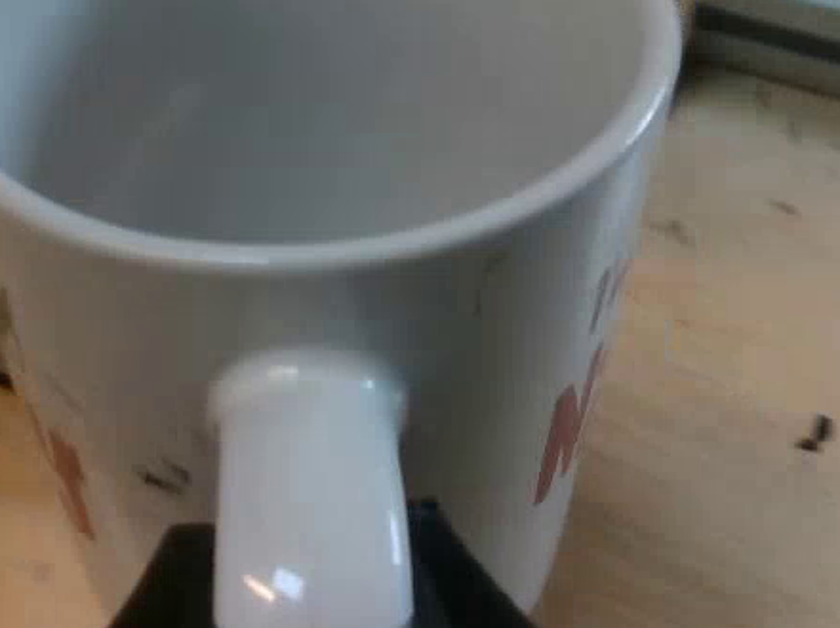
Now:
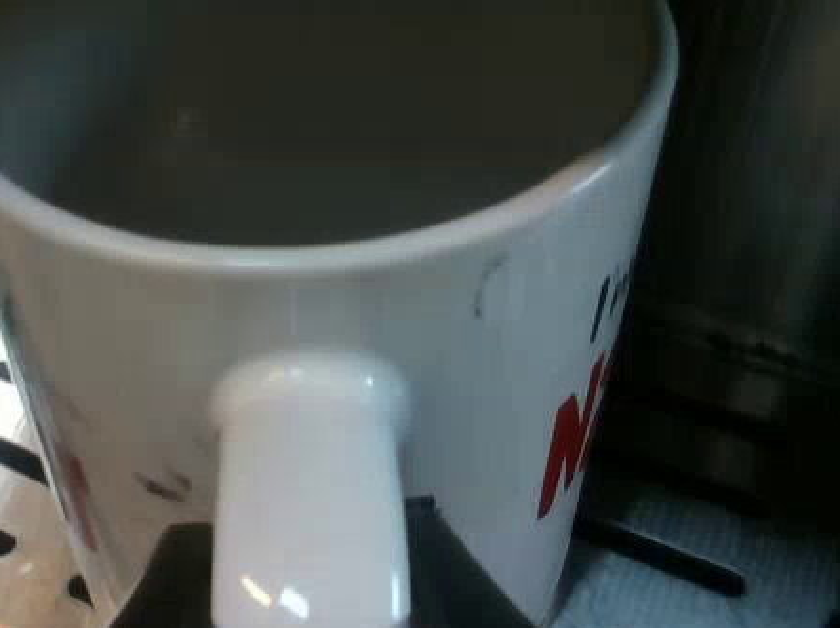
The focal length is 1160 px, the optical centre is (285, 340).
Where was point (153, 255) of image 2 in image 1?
moved
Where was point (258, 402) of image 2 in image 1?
moved
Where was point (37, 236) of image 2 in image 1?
moved
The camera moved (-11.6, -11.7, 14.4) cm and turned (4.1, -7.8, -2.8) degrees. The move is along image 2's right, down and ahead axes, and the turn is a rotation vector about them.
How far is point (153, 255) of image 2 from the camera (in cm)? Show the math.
In image 1: it moved, so can't triangulate
Depth ~ 10.5 cm
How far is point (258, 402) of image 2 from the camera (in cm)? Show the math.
In image 1: it moved, so can't triangulate
Depth ~ 10.7 cm
